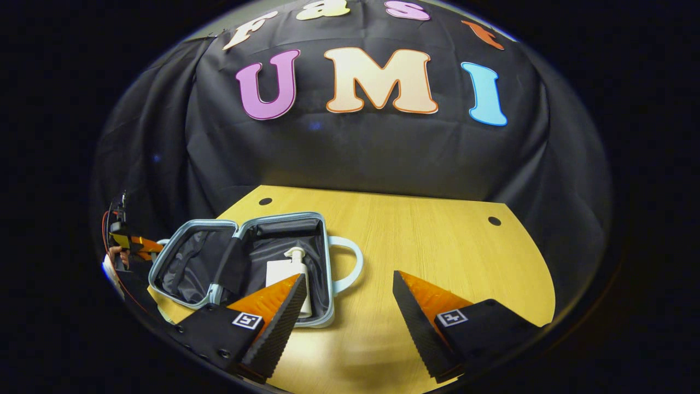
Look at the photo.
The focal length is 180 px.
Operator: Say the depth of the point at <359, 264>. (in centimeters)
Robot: It's 32.7cm away.
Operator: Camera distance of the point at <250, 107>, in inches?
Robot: Looks like 20.3in.
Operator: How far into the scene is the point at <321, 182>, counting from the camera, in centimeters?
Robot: That's 69.3cm.
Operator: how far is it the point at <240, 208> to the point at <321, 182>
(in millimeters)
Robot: About 371mm.
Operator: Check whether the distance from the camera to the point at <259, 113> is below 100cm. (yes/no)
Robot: Yes.
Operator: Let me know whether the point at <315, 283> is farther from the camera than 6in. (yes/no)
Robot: Yes.
